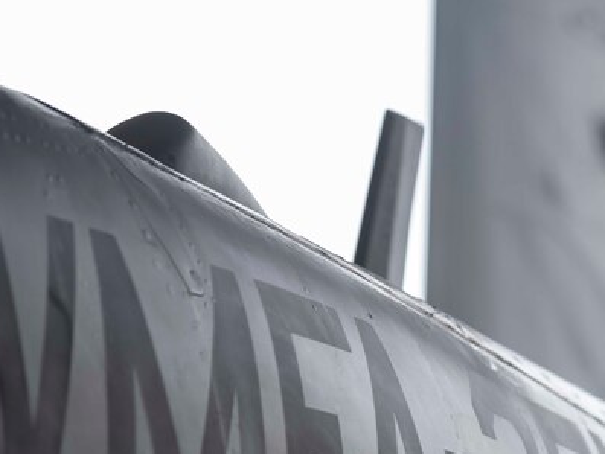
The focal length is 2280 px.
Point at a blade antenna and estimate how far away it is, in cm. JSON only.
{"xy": [390, 198], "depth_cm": 430.3}
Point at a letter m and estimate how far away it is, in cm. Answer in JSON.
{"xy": [162, 431], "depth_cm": 266.5}
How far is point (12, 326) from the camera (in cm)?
257.6
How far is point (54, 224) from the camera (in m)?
2.71
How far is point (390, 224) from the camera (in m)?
4.29
